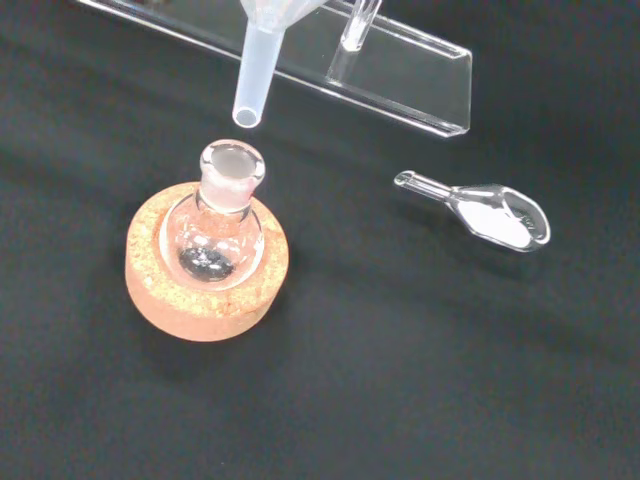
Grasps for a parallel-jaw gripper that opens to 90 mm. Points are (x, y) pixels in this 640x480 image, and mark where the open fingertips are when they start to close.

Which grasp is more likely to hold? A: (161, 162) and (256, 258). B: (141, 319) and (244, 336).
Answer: A

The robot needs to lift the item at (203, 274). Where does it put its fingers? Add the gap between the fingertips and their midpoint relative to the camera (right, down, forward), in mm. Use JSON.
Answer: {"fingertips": [[146, 182], [291, 214]], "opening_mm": 66, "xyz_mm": [-46, -19, 279]}

